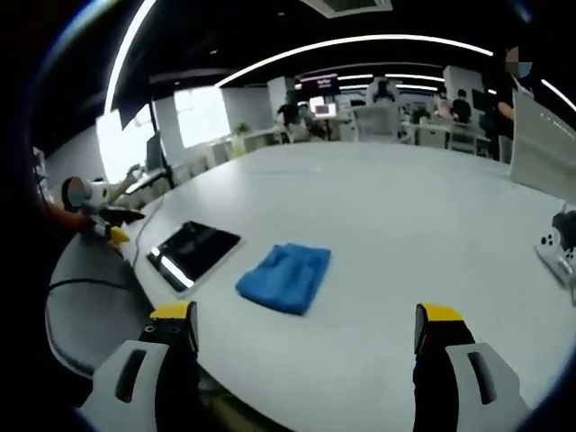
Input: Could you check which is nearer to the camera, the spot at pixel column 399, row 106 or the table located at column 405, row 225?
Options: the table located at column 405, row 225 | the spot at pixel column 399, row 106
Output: the table located at column 405, row 225
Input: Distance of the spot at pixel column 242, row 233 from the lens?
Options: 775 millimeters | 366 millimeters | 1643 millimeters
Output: 366 millimeters
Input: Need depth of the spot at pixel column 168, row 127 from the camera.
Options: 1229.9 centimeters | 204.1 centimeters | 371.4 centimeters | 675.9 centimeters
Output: 371.4 centimeters
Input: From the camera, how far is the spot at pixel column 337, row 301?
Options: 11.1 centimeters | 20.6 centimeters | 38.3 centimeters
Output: 20.6 centimeters
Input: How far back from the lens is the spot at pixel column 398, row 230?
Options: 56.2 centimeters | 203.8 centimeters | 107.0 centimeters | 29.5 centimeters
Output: 29.5 centimeters
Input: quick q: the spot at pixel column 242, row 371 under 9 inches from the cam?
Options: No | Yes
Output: Yes
